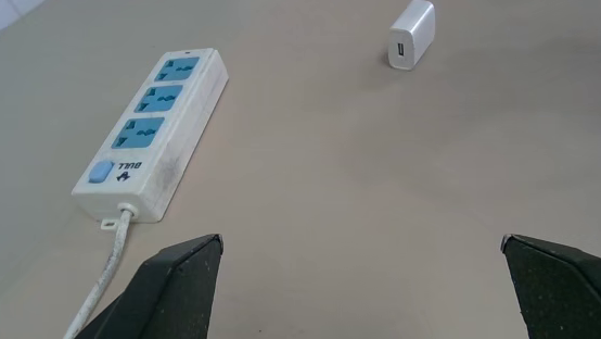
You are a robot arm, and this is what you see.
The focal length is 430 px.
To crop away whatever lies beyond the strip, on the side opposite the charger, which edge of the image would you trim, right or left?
Left.
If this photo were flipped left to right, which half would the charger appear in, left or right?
Left.
